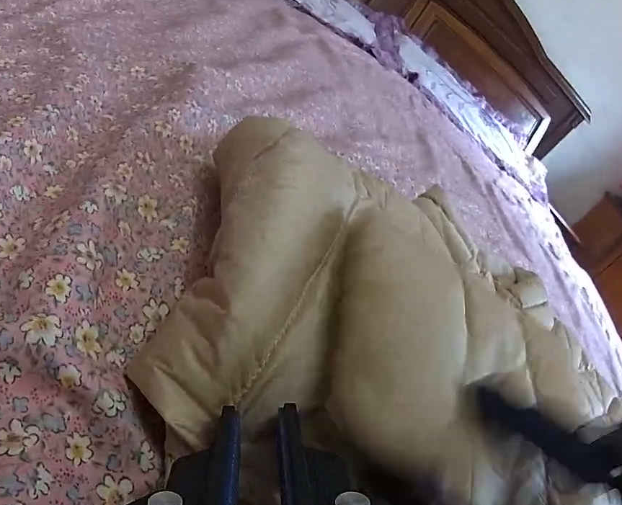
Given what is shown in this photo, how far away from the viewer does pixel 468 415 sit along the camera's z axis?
0.391 feet

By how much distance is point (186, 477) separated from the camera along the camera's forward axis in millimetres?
77

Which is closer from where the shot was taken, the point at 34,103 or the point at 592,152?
the point at 34,103

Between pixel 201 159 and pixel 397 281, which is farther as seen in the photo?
pixel 201 159

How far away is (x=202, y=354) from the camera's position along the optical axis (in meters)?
0.115

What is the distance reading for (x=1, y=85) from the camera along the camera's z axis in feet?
0.571

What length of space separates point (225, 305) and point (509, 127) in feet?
6.125

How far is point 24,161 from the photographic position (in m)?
0.150

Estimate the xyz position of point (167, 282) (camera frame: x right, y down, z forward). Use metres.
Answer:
(-0.053, 0.010, 0.157)

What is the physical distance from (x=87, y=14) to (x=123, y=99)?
0.593ft

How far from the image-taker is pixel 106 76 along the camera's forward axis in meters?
0.237

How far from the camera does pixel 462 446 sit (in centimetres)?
11.1

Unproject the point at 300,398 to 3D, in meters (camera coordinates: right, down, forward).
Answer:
(-0.002, 0.039, 0.113)

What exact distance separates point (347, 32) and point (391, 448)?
48.74 inches

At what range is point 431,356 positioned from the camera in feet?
0.402

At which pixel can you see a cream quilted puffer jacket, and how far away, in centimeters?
(339, 286), 13.7 centimeters

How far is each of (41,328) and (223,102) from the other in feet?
0.761

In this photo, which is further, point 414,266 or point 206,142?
point 206,142
